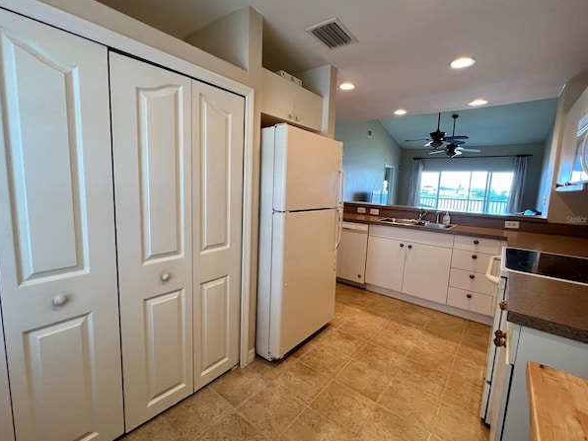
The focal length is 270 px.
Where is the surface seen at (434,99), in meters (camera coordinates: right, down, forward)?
(1.58, -1.36, 3.03)

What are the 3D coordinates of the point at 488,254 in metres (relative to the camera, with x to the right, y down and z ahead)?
(1.86, 0.32, 2.59)

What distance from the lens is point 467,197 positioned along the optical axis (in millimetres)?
8453

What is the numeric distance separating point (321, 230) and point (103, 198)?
4.81ft

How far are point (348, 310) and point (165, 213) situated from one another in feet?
7.22

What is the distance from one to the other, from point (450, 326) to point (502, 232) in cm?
110

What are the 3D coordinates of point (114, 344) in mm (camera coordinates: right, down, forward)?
(-842, 584, 1234)

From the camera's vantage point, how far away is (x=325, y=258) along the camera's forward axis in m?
2.24

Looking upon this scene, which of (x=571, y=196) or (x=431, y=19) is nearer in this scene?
(x=431, y=19)

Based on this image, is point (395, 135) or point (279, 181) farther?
point (395, 135)

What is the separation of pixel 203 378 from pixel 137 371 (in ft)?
1.51

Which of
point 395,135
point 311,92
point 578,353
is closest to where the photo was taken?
point 578,353

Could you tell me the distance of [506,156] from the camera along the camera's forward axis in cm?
757

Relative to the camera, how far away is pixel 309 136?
1.88 meters

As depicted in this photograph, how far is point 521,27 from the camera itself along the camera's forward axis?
1.65 metres

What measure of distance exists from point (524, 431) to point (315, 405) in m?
1.02

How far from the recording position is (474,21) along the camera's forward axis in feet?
5.27

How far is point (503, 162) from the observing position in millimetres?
7687

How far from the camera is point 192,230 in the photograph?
147cm

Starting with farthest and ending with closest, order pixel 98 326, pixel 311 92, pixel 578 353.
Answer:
pixel 311 92 > pixel 98 326 > pixel 578 353

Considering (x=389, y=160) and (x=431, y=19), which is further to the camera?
(x=389, y=160)

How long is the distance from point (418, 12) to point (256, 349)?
246 cm

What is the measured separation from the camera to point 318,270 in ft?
7.18
